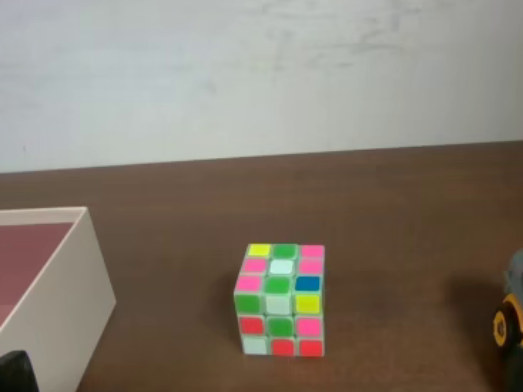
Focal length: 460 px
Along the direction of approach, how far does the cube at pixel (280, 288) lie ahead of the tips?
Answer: about 7.0 in
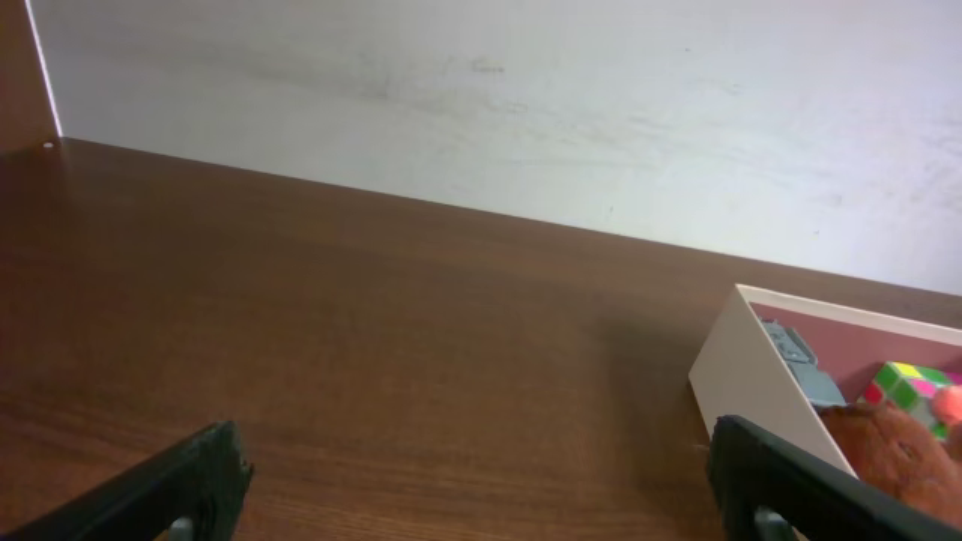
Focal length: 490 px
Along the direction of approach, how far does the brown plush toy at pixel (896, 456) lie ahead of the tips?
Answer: about 4.5 in
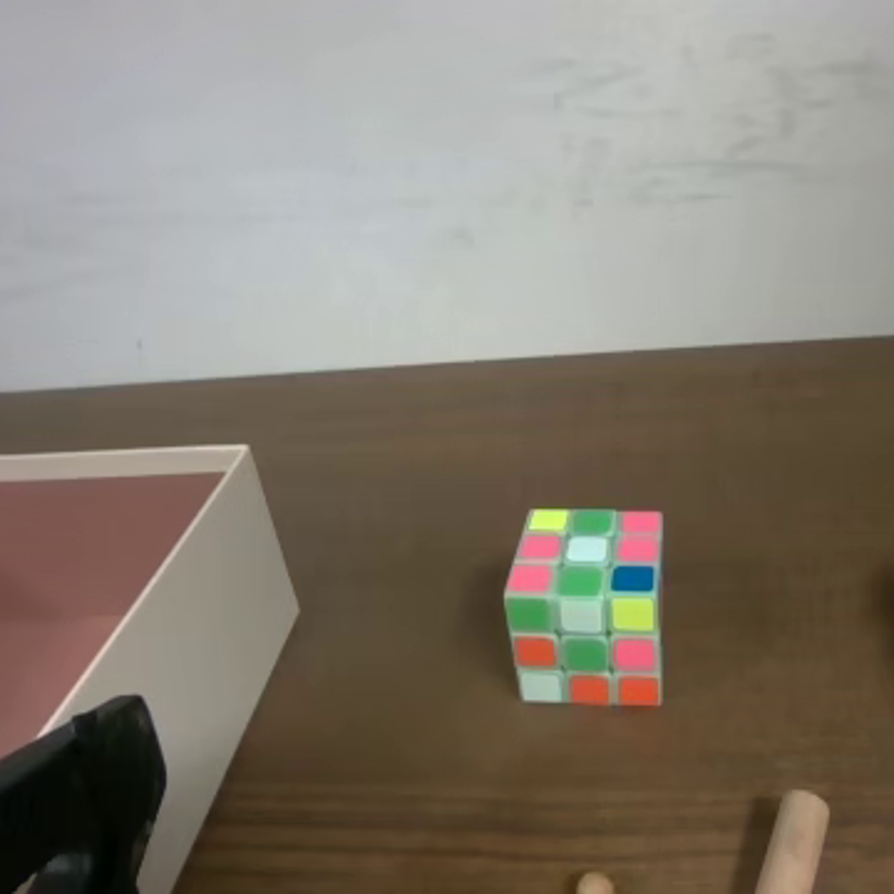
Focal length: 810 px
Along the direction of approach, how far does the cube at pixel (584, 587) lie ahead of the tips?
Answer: about 7.0 in
